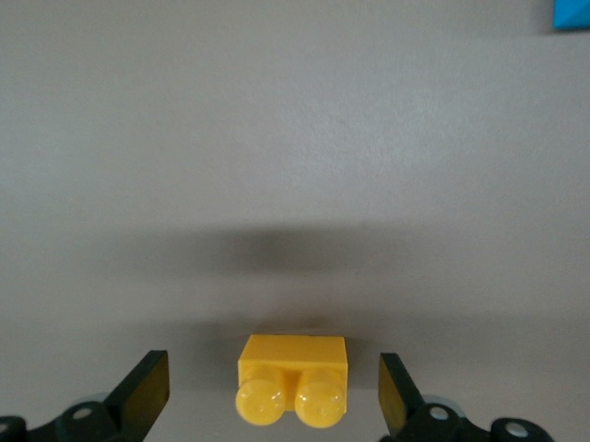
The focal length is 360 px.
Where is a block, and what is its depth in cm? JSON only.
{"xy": [288, 372], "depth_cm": 20.0}
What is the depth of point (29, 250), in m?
0.238
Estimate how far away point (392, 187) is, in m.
0.222
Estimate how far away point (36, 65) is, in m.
0.225
